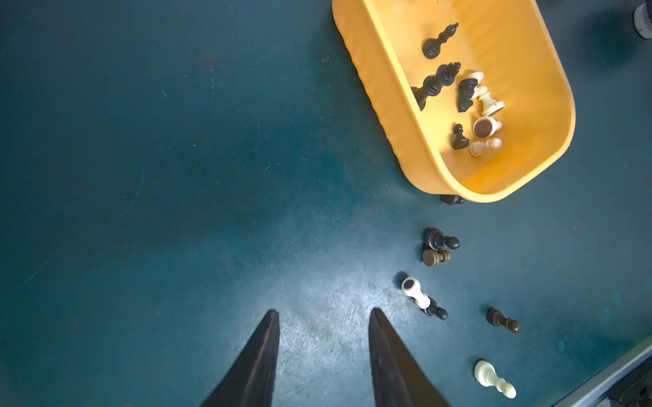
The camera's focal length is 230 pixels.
(1) Robot, how far are your fingertips from the black pawn at (431, 48)? Answer in cm. Roughly is fine. Number only.
Solution: 27
(2) Robot, how far are your fingertips from the yellow storage box at (501, 44)? Answer in cm. Roughly is fine. Number only.
Solution: 30
(3) Robot, how far are your fingertips from the brown pawn at (496, 318)? Answer in cm. Roughly is fine. Number only.
Solution: 24
